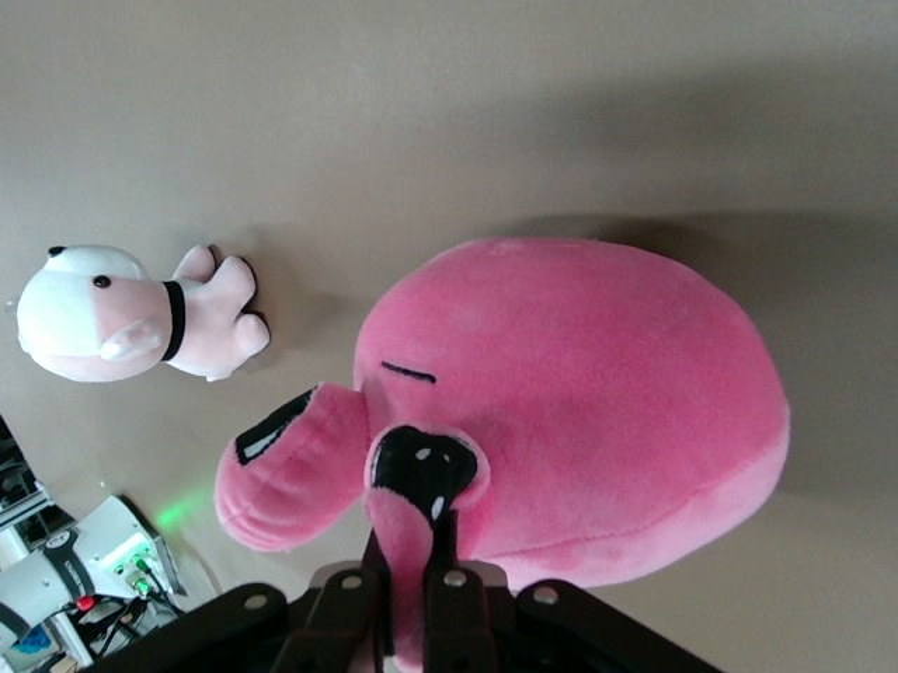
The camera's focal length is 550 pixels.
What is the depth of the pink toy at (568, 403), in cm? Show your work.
Physical size ≈ 19.9 cm
Opposite edges: (238, 538), (753, 328)
Apparent size = √((753 − 238)² + (538 − 328)²) = 556 px
Distance from the camera = focal length × physical size / apparent size = 550 × 19.9 / 556 = 19.7 cm
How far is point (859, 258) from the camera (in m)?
0.239
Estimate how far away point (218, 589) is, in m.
0.975
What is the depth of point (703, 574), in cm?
35.7
